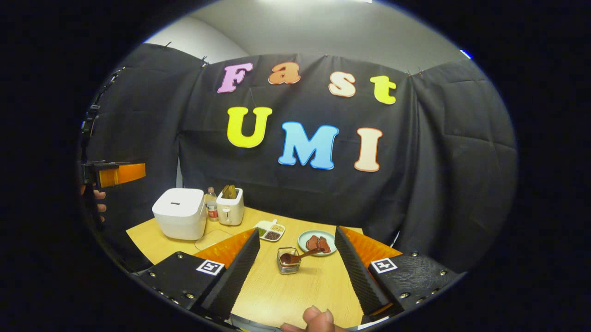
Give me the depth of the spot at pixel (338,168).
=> 34.2 inches
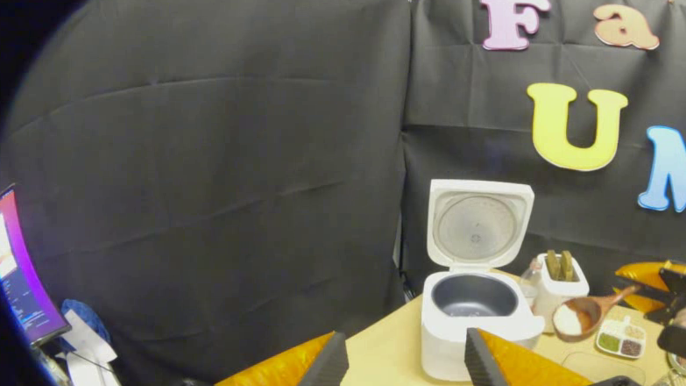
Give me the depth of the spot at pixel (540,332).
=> 14.6 inches
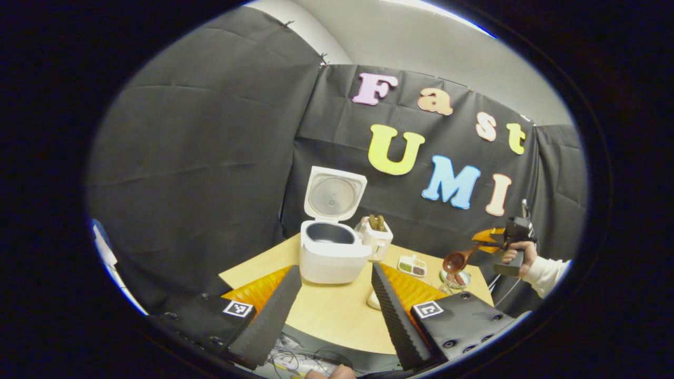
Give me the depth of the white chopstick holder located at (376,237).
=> 30.7 inches
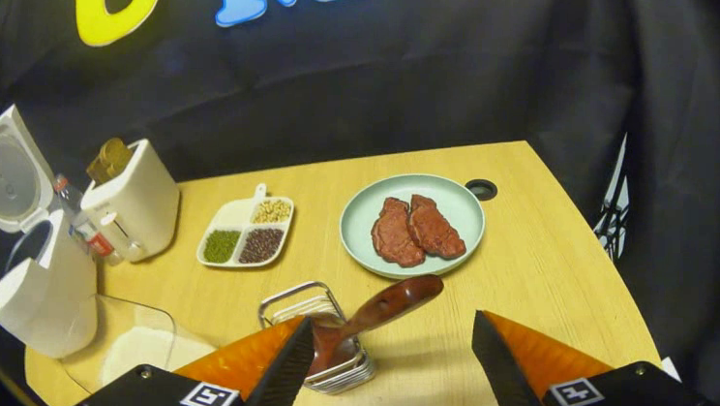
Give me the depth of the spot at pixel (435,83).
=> 22.3 inches
